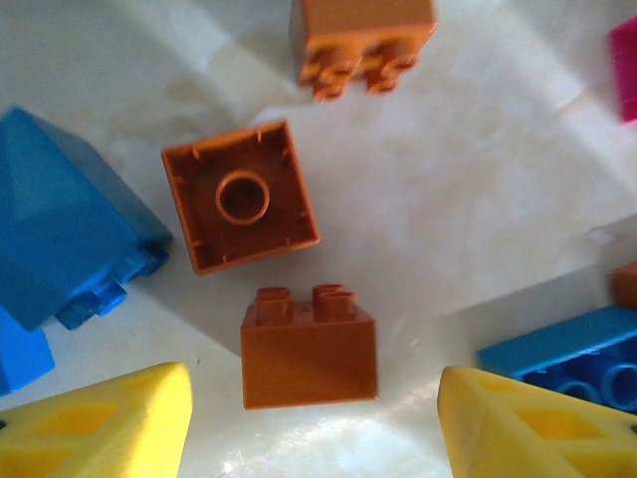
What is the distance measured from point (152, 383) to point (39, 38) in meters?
0.105

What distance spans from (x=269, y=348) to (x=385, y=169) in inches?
2.62

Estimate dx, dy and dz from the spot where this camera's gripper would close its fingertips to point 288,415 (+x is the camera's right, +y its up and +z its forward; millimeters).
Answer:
(-8, -20, 28)

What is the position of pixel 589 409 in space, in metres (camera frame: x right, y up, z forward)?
(0.050, -0.030, 0.069)

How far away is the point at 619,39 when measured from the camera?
126 millimetres

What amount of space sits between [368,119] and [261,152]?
0.135 ft

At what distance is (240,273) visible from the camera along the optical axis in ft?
0.391

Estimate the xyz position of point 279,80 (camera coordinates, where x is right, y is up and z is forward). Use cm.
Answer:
(-1.0, 5.0, 11.9)

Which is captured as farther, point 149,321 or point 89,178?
point 149,321

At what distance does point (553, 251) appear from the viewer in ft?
0.423

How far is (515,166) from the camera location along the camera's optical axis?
0.417 feet

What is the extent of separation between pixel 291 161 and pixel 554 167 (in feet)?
0.300

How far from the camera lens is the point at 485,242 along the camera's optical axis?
12.7 centimetres

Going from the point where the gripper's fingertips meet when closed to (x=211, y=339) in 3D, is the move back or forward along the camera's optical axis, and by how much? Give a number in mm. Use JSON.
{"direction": "forward", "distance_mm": 25}

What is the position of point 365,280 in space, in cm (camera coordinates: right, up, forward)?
(1.7, -1.2, 12.3)

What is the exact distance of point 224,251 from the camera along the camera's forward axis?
0.326 feet

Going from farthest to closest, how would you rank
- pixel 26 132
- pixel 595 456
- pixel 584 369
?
1. pixel 584 369
2. pixel 26 132
3. pixel 595 456

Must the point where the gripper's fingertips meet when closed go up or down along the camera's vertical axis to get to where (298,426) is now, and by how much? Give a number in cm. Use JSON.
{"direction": "down", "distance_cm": 2.3}

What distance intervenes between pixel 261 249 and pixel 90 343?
62 mm

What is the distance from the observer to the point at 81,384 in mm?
115

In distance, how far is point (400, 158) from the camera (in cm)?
12.3

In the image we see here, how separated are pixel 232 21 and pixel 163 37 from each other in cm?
2.1

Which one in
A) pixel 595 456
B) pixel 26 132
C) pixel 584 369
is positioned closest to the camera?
pixel 595 456

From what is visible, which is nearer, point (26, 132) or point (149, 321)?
point (26, 132)

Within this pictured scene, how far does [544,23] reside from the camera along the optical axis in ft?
0.418

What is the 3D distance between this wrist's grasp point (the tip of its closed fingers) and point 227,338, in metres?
0.037
